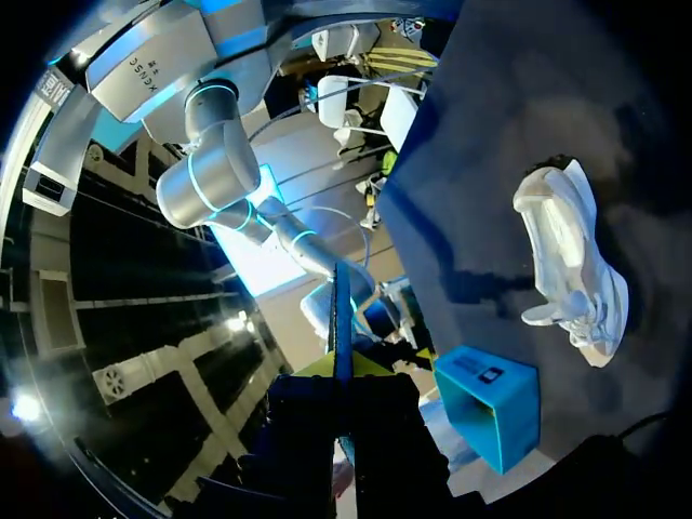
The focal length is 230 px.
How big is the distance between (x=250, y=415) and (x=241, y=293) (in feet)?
11.084

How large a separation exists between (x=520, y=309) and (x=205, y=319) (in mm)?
5553

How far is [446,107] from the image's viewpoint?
1.108ft

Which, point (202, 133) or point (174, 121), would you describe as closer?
point (202, 133)

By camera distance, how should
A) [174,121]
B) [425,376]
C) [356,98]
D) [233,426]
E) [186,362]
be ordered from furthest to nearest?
[233,426], [186,362], [425,376], [356,98], [174,121]

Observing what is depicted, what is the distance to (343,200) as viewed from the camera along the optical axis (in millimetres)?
2225

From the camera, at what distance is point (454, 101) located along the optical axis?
30.6 centimetres

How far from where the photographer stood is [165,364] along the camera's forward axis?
294.7 centimetres

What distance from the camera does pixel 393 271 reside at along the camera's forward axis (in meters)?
2.342

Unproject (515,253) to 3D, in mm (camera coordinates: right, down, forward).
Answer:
(321, -21, 342)

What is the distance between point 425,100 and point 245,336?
640.2cm

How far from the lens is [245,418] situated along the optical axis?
4.437 metres

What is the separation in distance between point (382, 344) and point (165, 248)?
527.9 centimetres

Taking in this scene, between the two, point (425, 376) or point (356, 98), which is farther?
point (425, 376)

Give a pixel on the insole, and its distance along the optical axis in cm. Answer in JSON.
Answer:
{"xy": [343, 314], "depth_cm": 11.5}

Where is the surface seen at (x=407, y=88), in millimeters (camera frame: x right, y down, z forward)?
(309, -868, 844)

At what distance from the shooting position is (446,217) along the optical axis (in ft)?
1.757

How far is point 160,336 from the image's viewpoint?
10.107ft
